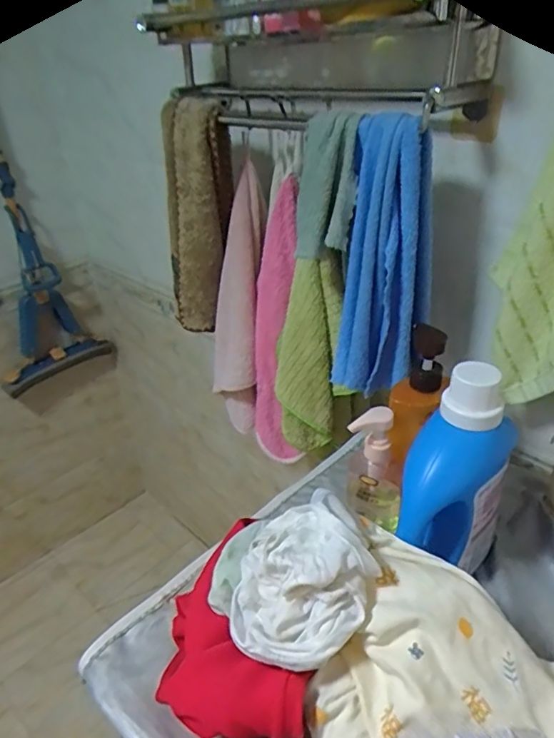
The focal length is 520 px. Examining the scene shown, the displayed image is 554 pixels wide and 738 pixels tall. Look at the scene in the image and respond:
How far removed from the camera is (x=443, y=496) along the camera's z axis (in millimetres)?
516

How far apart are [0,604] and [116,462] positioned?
22.01 inches

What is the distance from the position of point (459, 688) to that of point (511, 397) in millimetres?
368

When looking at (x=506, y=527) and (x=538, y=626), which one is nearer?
(x=538, y=626)

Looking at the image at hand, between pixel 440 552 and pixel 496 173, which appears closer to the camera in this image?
pixel 440 552

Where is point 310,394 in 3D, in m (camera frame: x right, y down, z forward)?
(0.053, 0.040, 0.825)

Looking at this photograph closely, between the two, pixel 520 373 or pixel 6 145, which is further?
pixel 6 145

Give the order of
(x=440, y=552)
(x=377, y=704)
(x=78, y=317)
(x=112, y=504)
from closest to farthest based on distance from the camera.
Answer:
(x=377, y=704) < (x=440, y=552) < (x=78, y=317) < (x=112, y=504)

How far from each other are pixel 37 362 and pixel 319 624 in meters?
1.326

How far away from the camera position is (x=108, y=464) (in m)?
1.855

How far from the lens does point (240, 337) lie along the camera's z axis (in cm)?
92.9

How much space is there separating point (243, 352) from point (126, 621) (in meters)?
0.481

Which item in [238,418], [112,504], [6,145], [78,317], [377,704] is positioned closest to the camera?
[377,704]

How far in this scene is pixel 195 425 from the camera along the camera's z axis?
1.607m

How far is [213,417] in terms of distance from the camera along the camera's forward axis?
4.813 feet

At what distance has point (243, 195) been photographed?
2.829 feet

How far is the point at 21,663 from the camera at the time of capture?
58.80 inches

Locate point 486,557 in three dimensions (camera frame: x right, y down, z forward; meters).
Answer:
(0.256, 0.230, 0.635)

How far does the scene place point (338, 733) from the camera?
426 mm

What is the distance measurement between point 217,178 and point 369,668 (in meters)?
0.694

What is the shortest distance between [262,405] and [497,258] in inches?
18.41

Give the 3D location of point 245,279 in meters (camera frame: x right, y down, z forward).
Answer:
(-0.054, -0.157, 0.911)

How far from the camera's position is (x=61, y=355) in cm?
154.1
